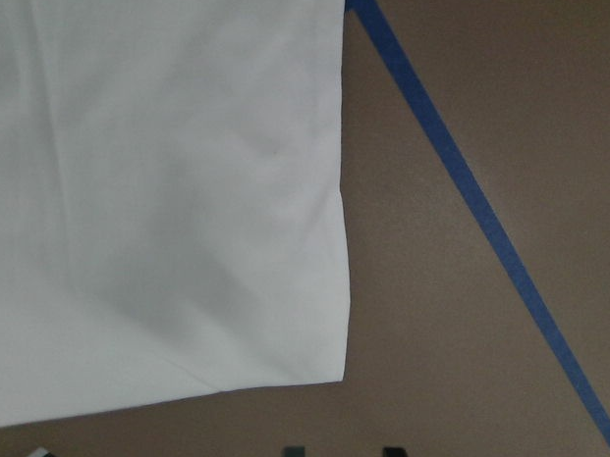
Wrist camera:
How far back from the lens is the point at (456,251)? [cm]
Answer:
24.3 cm
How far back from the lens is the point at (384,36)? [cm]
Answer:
20.2 cm
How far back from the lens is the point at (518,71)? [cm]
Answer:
21.6 cm
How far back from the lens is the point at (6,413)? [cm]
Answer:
22.5 cm
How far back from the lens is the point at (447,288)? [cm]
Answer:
25.0 cm
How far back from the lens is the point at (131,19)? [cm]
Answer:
18.3 cm
